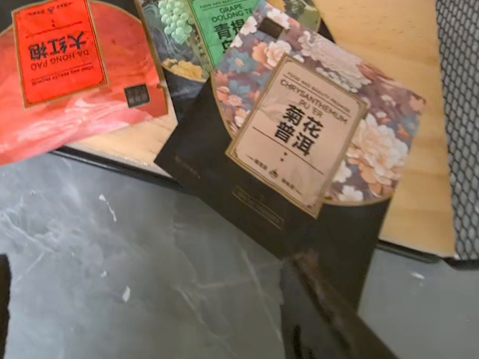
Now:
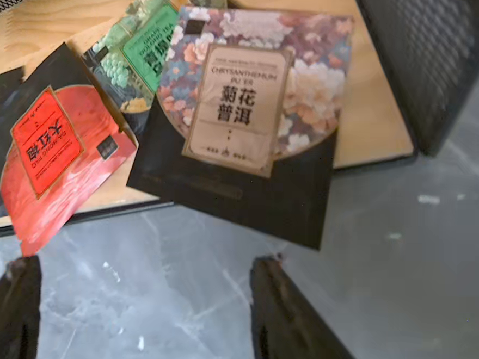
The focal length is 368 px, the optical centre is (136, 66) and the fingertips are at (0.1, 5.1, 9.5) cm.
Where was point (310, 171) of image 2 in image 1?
[358, 231]
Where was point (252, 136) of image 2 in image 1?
[307, 169]
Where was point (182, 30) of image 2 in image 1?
[256, 24]
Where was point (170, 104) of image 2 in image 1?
[223, 95]
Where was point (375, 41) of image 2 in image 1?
[450, 140]
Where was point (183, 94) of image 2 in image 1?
[241, 92]
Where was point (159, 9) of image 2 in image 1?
out of view
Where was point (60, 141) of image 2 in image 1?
[78, 58]
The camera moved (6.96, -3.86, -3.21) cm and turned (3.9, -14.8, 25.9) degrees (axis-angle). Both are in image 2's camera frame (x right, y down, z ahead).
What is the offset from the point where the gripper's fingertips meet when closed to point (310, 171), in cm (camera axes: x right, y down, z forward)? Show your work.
Match in image 1: (358, 231)
Lens distortion: small
Without the rotation = (358, 231) rotated by (-3.9, 14.8, -25.9) degrees = (601, 135)
Parallax in x = 601 - 310 = 291 px
Pixels from centre = 601 - 136 = 465 px
Depth = (focal length × move right - pixels from centre × move ahead) / parallax = (368 × 6.96 - 465 × (-3.21)) / 291 = (2561.28 - (-1492.65)) / 291 = 4053.93 / 291 = 13.9 cm
Right of the camera ≈ 6.6 cm
Down from the camera ≈ 3.7 cm
Offset = (right, down, depth) - fingertips = (6.6, 3.7, 13.9) - (0.1, 5.1, 9.5) = (6.5, -1.4, 4.4) cm
Between the fingers? no
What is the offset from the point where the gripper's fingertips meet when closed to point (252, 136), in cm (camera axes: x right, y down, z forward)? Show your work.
Match in image 1: (307, 169)
Lens distortion: small
Without the rotation = (307, 169) rotated by (-3.9, 14.8, -25.9) degrees = (486, 90)
Parallax in x = 486 - 252 = 234 px
Pixels from centre = 486 - 136 = 350 px
Depth = (focal length × move right - pixels from centre × move ahead) / parallax = (368 × 6.96 - 350 × (-3.21)) / 234 = (2561.28 - (-1123.5)) / 234 = 3684.78 / 234 = 15.7 cm
Right of the camera ≈ 4.9 cm
Down from the camera ≈ 2.8 cm
Offset = (right, down, depth) - fingertips = (4.9, 2.8, 15.7) - (0.1, 5.1, 9.5) = (4.8, -2.3, 6.2) cm
Between the fingers? no
